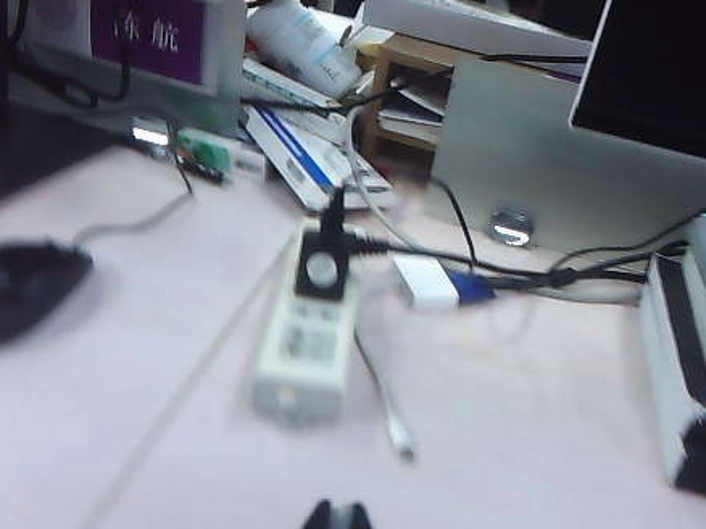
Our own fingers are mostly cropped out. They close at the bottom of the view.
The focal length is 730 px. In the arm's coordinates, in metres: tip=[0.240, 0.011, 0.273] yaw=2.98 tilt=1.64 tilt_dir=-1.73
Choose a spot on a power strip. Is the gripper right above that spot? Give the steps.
Power strip: at (303, 363)
Going straight down, the gripper lands: below the image
Offset right in the image ≈ -0.027 m
Offset up in the image ≈ 0.297 m
Image right, in the arm's axes = (cos(yaw), sin(yaw)) = (cos(2.98), sin(2.98)) = (-0.987, 0.161)
Image up, in the arm's axes = (-sin(yaw), cos(yaw)) = (-0.161, -0.987)
Move = offset right × image right + offset up × image up = -0.027 × (-0.987, 0.161) + 0.297 × (-0.161, -0.987) = (-0.021, -0.297) m
New position = tip + move = (0.240, 0.011) + (-0.021, -0.297) = (0.219, -0.286) m
Length of the move = √((-0.021)² + (-0.297)²) = 0.298 m
Lined up (within 0.02 m)? 0.298 ≥ 0.02, so no
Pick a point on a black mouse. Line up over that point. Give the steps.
Black mouse: at (13, 284)
Going straight down, the gripper lands: below the image
Offset right in the image ≈ -0.215 m
Offset up in the image ≈ 0.332 m
Image right, in the arm's axes = (cos(yaw), sin(yaw)) = (cos(2.98), sin(2.98)) = (-0.987, 0.161)
Image up, in the arm's axes = (-sin(yaw), cos(yaw)) = (-0.161, -0.987)
Move = offset right × image right + offset up × image up = -0.215 × (-0.987, 0.161) + 0.332 × (-0.161, -0.987) = (0.159, -0.362) m
New position = tip + move = (0.240, 0.011) + (0.159, -0.362) = (0.399, -0.351) m
Length of the move = √(0.159² + (-0.362)²) = 0.395 m
Lined up already (within 0.02 m)? 0.395 ≥ 0.02, so no
